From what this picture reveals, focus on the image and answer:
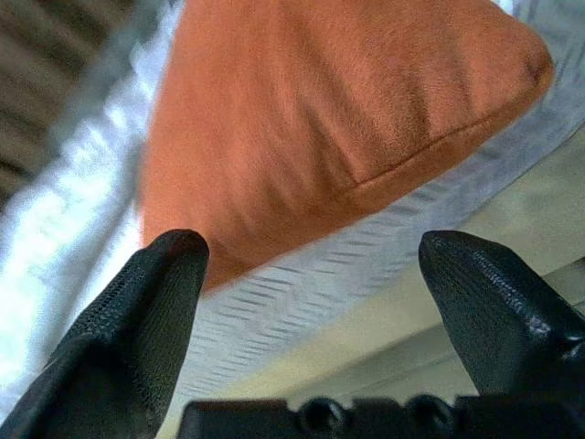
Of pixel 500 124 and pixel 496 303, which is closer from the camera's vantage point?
pixel 496 303

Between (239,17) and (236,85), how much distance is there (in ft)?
0.119

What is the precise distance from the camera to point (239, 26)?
182 millimetres

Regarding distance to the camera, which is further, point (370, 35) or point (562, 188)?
point (562, 188)

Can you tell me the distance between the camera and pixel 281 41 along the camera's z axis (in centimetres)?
15.6

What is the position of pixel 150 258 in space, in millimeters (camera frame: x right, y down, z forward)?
(-30, 9, 79)

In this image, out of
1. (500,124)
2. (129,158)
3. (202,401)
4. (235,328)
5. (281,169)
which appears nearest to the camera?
(202,401)

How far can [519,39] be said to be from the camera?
0.119 metres

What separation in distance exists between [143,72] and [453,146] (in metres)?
0.649

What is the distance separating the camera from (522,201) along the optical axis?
32.9 centimetres

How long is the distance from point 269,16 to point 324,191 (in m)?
0.082

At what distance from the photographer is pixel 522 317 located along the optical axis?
63 mm

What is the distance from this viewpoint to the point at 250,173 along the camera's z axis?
16.0 cm

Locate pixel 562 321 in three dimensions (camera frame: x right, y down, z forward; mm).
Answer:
(44, 17, 60)

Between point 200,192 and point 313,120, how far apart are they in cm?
7.2

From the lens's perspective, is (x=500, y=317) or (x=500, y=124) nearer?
(x=500, y=317)

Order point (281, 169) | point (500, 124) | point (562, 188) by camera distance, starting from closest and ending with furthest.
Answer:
point (500, 124)
point (281, 169)
point (562, 188)

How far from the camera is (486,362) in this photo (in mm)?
74

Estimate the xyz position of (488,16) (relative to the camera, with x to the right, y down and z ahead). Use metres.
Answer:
(0.065, -0.067, 0.124)

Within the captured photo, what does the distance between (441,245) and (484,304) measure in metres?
0.023

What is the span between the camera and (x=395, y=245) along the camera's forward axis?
0.347 meters

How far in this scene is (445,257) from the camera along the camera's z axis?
0.297 ft
